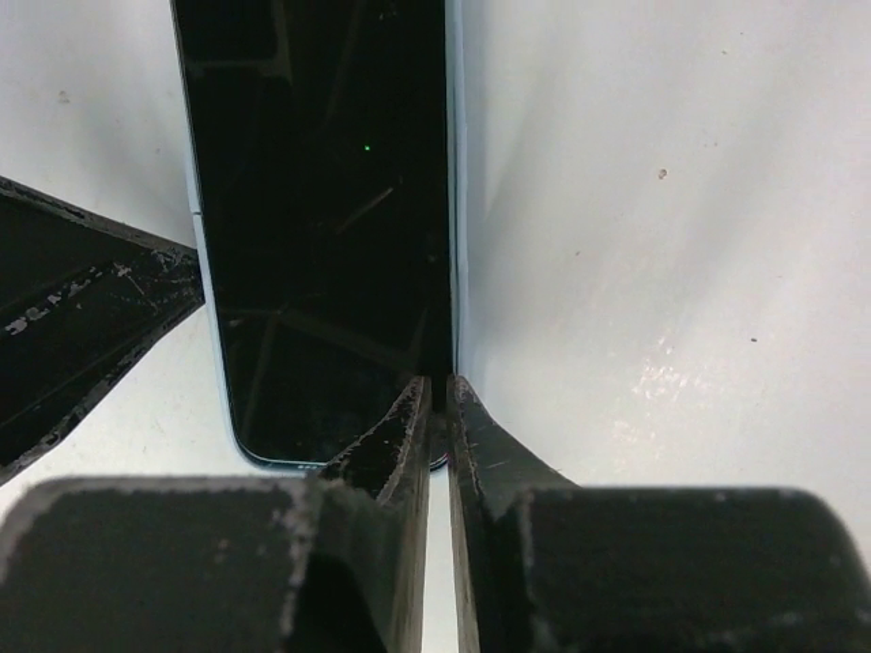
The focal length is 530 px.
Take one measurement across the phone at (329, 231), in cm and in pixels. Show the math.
Real span ~ 7.3 cm
Endpoints: (197, 235), (450, 228)
Span in the image = sqrt((450 - 197)**2 + (235 - 228)**2) = 253 px
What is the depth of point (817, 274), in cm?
14.4
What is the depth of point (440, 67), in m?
0.133
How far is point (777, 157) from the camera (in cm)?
14.0
